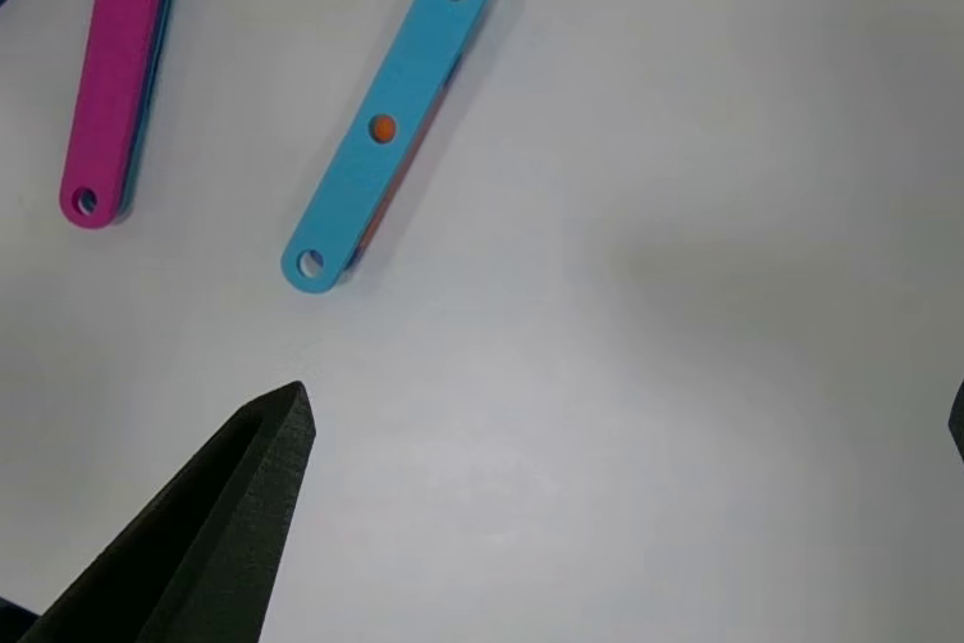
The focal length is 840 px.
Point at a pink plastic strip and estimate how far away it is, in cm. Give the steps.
Pixel: (120, 44)
Edge pixels: (80, 92), (142, 103)
Apparent size = √((142 - 80)² + (103 - 92)²) = 63 px
True size ≈ 2.2 cm
Depth = focal length · true size / apparent size = 840 · 2.2 / 63 = 29.3 cm
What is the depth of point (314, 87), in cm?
28.4
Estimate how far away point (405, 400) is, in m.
0.299
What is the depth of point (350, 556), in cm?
31.1
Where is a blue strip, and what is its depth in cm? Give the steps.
Pixel: (439, 24)
Edge pixels: (358, 113), (413, 141)
Apparent size = √((413 - 358)² + (141 - 113)²) = 62 px
True size ≈ 2.0 cm
Depth = focal length · true size / apparent size = 840 · 2.0 / 62 = 27.1 cm
